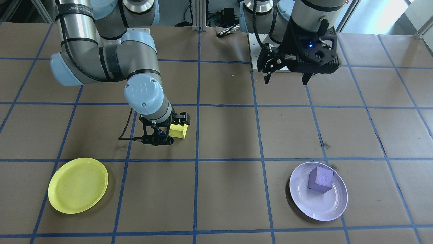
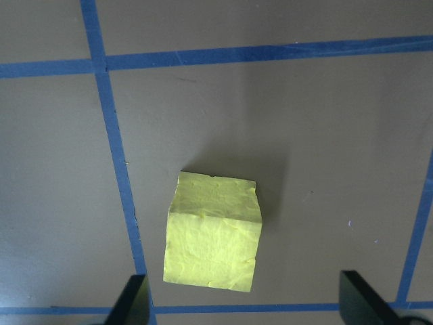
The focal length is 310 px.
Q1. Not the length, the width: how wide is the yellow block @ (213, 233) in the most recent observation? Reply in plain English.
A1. I'd put it at 6.0 centimetres.

